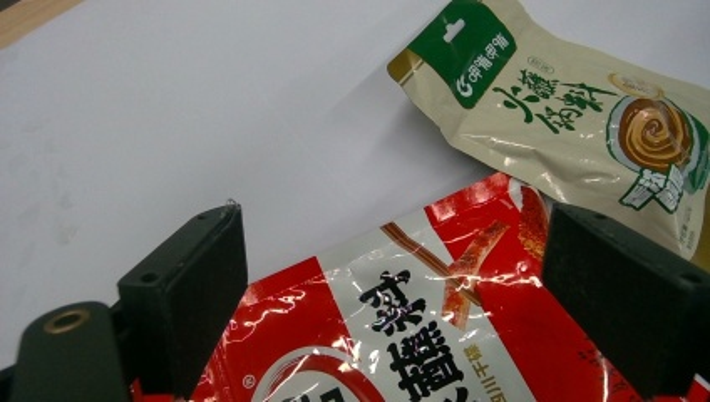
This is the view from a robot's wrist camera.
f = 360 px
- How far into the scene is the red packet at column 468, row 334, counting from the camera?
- Approx. 15 cm
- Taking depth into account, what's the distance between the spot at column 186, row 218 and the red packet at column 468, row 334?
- Approx. 16 cm
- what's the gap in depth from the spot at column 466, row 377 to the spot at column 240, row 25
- Approx. 12 cm
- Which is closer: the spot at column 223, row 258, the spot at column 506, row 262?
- The spot at column 223, row 258
